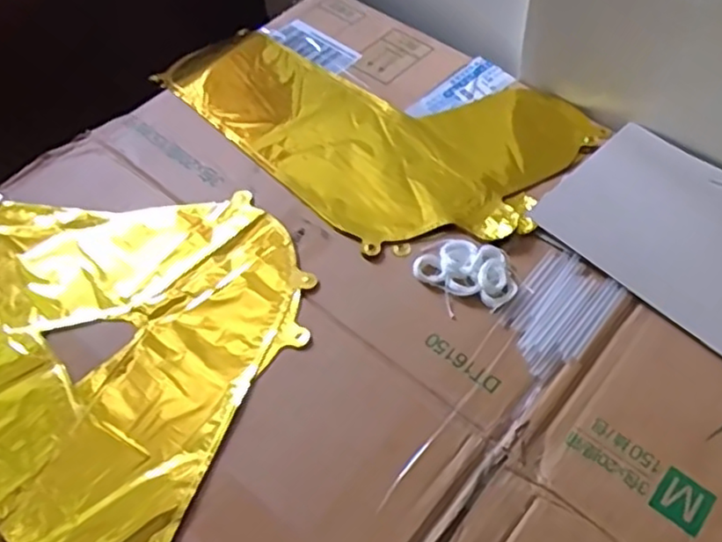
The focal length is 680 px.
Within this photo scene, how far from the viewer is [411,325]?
0.519 meters

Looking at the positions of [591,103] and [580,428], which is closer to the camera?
[580,428]

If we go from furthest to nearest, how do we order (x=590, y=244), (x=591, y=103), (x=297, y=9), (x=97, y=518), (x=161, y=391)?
(x=297, y=9) → (x=591, y=103) → (x=590, y=244) → (x=161, y=391) → (x=97, y=518)

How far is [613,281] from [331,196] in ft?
0.806

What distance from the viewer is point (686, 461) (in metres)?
0.446

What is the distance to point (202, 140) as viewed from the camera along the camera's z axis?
65.0 centimetres

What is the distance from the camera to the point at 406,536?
434mm

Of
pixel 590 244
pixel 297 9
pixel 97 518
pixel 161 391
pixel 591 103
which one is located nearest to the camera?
pixel 97 518

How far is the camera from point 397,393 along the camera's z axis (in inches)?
19.22

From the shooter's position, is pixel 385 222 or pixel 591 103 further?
pixel 591 103

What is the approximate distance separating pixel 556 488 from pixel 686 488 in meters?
0.086

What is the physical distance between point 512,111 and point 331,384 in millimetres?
338

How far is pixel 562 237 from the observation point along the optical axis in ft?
1.828

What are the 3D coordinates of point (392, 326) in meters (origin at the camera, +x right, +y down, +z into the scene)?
(0.025, 0.043, 0.521)

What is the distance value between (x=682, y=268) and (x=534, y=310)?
0.135 m

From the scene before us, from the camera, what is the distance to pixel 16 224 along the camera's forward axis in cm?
61.1

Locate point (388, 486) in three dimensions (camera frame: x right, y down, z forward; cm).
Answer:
(1.8, 14.3, 45.0)

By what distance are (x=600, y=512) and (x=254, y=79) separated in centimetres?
51.2

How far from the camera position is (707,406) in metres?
0.467

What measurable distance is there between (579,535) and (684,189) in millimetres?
323

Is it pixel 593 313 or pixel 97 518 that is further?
pixel 593 313

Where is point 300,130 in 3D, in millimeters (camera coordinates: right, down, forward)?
(-58, -135, 659)

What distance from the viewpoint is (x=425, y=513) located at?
441 millimetres
